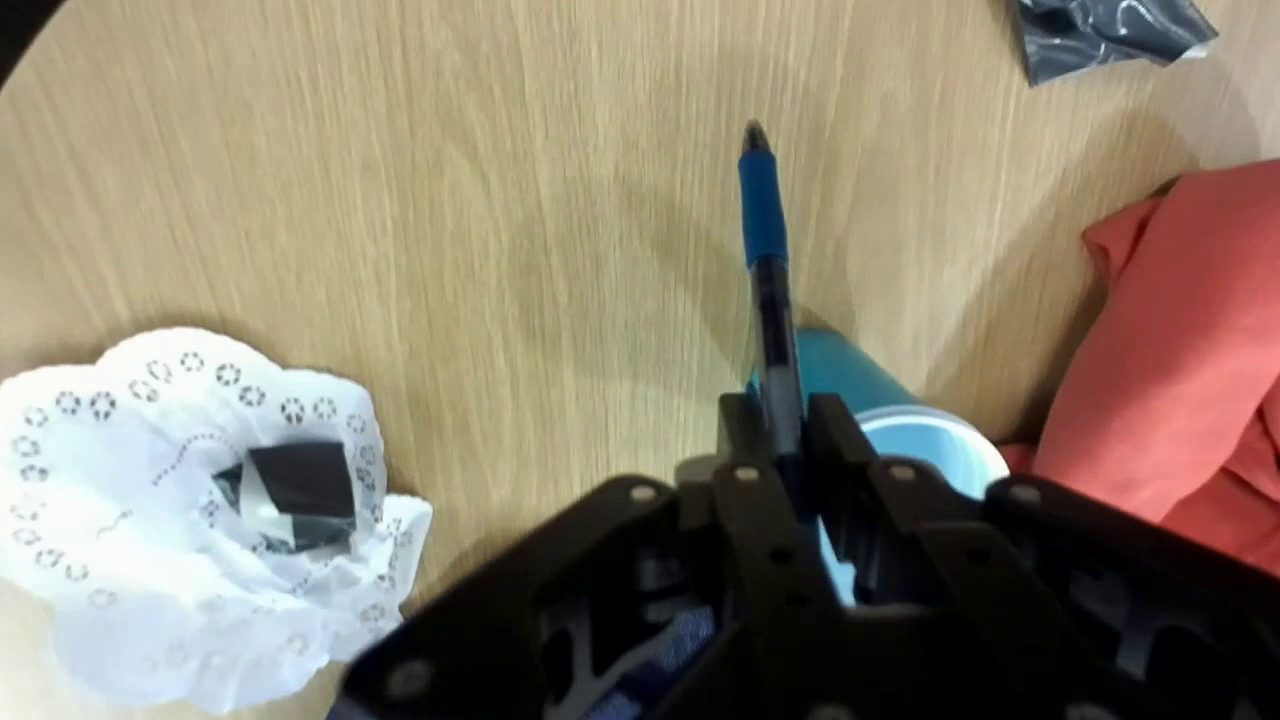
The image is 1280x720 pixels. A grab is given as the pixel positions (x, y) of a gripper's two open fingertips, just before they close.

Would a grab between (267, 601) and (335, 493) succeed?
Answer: No

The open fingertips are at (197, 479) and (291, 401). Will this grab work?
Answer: No

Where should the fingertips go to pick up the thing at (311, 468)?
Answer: [[225, 474], [391, 508]]

